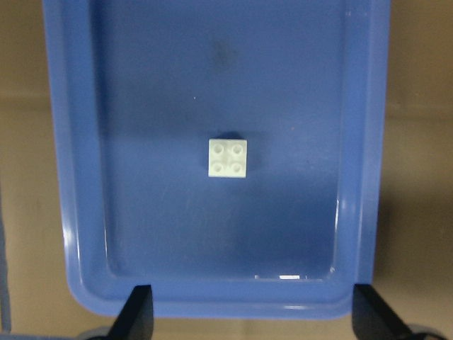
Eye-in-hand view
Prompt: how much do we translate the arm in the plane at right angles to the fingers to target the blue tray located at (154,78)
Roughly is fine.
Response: 3 inches left; 5 inches up

